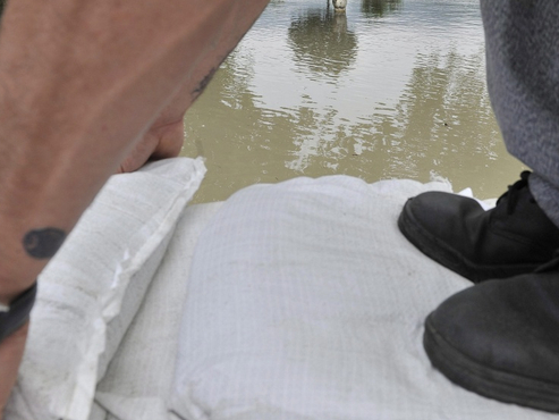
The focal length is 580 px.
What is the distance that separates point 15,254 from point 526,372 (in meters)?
0.50

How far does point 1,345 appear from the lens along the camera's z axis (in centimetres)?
48

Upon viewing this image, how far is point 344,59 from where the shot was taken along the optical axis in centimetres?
325

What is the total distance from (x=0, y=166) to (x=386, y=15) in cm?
534

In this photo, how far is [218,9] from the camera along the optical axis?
427 millimetres

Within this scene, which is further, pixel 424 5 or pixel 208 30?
pixel 424 5

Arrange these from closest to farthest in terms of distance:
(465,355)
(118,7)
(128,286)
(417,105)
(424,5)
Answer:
(118,7) < (465,355) < (128,286) < (417,105) < (424,5)

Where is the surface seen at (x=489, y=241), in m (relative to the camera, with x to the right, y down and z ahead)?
(0.31, 0.05, 0.84)

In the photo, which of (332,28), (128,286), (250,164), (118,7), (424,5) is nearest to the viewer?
(118,7)

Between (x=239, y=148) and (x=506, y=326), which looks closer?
(x=506, y=326)

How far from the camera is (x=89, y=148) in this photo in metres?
0.42

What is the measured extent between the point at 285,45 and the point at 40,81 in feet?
10.7

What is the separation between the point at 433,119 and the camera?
2.26 metres

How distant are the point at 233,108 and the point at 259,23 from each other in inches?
91.9

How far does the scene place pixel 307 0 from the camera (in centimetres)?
646

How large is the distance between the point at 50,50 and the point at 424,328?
51 centimetres

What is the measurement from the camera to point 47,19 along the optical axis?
40 cm

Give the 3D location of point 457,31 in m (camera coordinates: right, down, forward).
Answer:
(1.32, -1.32, 4.24)

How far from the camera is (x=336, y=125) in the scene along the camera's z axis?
2.11 meters

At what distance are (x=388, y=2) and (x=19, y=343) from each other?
6.45 meters

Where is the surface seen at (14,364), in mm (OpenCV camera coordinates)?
(-223, 130, 502)

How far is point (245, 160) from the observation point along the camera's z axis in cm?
179

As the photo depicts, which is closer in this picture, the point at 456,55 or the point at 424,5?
the point at 456,55
